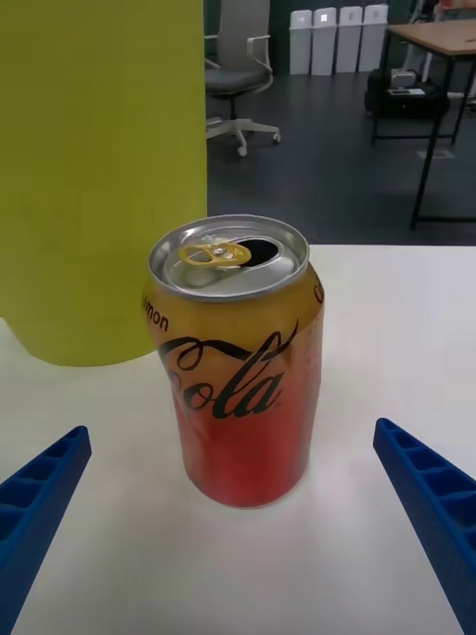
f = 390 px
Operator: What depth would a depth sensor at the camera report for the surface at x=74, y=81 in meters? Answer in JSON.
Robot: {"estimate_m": 0.158}
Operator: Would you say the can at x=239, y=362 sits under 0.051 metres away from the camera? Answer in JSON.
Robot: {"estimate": false}
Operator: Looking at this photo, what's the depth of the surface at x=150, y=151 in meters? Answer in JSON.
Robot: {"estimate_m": 0.194}
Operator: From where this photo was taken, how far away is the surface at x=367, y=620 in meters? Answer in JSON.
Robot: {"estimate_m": 0.142}
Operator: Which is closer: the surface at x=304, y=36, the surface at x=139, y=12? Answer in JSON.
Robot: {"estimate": "surface at x=139, y=12"}
